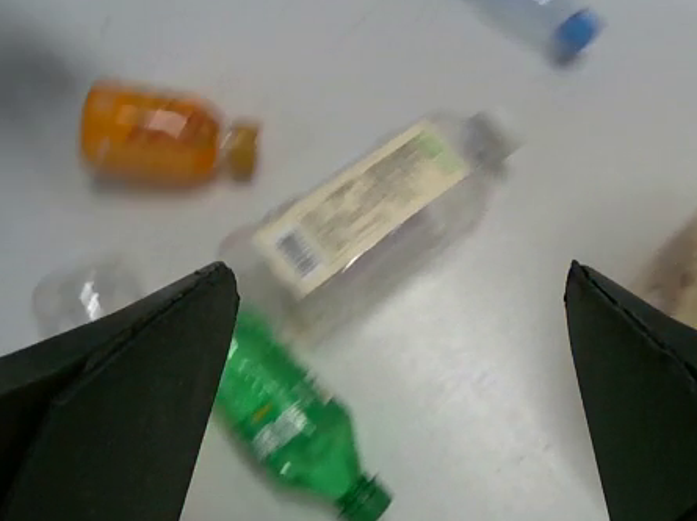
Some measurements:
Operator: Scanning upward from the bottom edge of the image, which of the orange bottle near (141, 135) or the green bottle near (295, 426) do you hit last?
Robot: the orange bottle
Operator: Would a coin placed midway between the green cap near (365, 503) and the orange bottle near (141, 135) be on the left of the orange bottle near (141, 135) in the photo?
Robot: no
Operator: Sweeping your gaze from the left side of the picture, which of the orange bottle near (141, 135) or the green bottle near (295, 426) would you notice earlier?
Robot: the orange bottle
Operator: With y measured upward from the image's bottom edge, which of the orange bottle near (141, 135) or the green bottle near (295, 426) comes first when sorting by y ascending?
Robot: the green bottle
